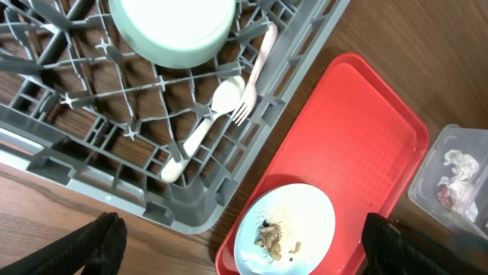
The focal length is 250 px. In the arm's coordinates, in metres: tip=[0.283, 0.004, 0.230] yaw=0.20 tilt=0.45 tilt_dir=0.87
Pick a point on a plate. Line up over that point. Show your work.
Plate: pixel (293, 206)
Going straight down, the gripper lands at: (176, 131)
Error right in the image ≈ 0.179 m
Error up in the image ≈ -0.131 m
Image right, in the arm's axes = (cos(yaw), sin(yaw)) = (cos(0.20), sin(0.20)) = (0.980, 0.199)
Image up, in the arm's axes = (-sin(yaw), cos(yaw)) = (-0.199, 0.980)
Move = error right × image right + error up × image up = 0.179 × (0.980, 0.199) + (-0.131) × (-0.199, 0.980) = (0.201, -0.093) m
Goal = tip + move = (0.283, 0.004) + (0.201, -0.093) = (0.484, -0.089) m
Distance to move = √(0.201² + (-0.093)²) = 0.221 m
Lined up before the move (within 0.02 m)? 0.221 ≥ 0.02, so no
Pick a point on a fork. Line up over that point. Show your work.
Fork: pixel (246, 104)
Going straight down, the gripper lands at: (176, 131)
Error right in the image ≈ 0.073 m
Error up in the image ≈ 0.037 m
Image right, in the arm's axes = (cos(yaw), sin(yaw)) = (cos(0.20), sin(0.20)) = (0.980, 0.199)
Image up, in the arm's axes = (-sin(yaw), cos(yaw)) = (-0.199, 0.980)
Move = error right × image right + error up × image up = 0.073 × (0.980, 0.199) + 0.037 × (-0.199, 0.980) = (0.064, 0.051) m
Goal = tip + move = (0.283, 0.004) + (0.064, 0.051) = (0.347, 0.055) m
Distance to move = √(0.064² + 0.051²) = 0.082 m
Lined up before the move (within 0.02 m)? 0.082 ≥ 0.02, so no
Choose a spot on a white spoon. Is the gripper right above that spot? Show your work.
White spoon: pixel (229, 92)
Going straight down, the gripper lands at: (176, 131)
Error right in the image ≈ 0.060 m
Error up in the image ≈ 0.050 m
Image right, in the arm's axes = (cos(yaw), sin(yaw)) = (cos(0.20), sin(0.20)) = (0.980, 0.199)
Image up, in the arm's axes = (-sin(yaw), cos(yaw)) = (-0.199, 0.980)
Move = error right × image right + error up × image up = 0.060 × (0.980, 0.199) + 0.050 × (-0.199, 0.980) = (0.049, 0.061) m
Goal = tip + move = (0.283, 0.004) + (0.049, 0.061) = (0.332, 0.065) m
Distance to move = √(0.049² + 0.061²) = 0.078 m
Lined up (within 0.02 m)? 0.078 ≥ 0.02, so no
